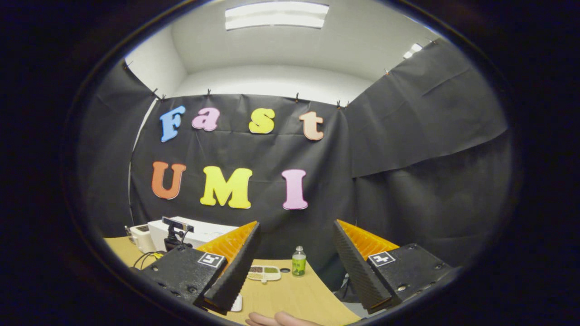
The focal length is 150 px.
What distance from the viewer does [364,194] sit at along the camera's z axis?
2.720ft

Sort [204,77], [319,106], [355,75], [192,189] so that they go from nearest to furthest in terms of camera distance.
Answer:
[192,189], [319,106], [204,77], [355,75]

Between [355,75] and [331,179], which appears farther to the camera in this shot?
[355,75]

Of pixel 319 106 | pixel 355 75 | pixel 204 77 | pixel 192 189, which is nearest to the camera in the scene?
pixel 192 189

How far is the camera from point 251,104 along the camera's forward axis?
1.039 metres

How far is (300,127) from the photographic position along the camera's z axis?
105.2 cm

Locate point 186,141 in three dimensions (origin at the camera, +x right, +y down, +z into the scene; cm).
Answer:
(-77.0, -20.2, 86.1)

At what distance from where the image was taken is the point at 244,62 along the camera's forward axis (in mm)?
1642

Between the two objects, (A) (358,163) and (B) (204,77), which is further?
(B) (204,77)

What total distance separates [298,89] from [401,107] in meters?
1.339

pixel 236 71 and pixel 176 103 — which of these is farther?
pixel 236 71

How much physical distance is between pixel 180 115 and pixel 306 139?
104.6 centimetres

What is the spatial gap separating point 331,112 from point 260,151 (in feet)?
2.348

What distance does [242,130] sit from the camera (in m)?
0.969

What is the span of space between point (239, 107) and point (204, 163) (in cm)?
56.0

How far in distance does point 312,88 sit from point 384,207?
1.740 meters

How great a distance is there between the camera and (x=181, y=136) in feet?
2.771

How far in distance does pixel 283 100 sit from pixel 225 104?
0.479m

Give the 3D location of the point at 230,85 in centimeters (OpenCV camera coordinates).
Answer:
(-76.1, -114.9, 146.0)

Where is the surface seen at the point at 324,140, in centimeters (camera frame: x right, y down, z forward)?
(24.6, -21.3, 103.6)

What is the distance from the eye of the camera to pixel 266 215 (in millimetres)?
830

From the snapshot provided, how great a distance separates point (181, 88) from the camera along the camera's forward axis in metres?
1.359

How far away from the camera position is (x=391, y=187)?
63.3cm
